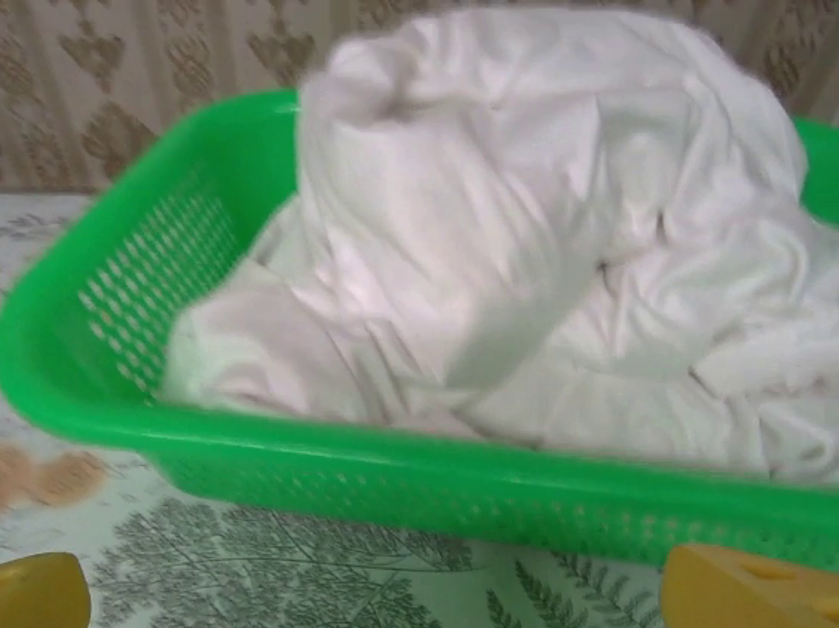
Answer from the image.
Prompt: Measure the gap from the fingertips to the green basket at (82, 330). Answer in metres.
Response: about 0.182 m

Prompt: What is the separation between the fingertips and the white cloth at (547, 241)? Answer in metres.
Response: about 0.161 m

